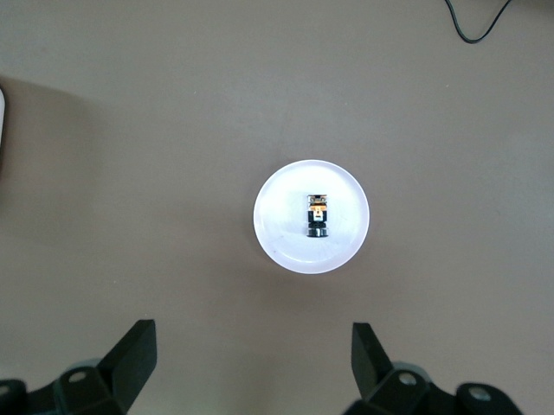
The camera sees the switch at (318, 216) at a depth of 52 cm.
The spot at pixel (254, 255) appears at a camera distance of 56 cm.
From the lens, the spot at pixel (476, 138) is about 53 cm away.
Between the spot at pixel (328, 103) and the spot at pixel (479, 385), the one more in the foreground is the spot at pixel (479, 385).
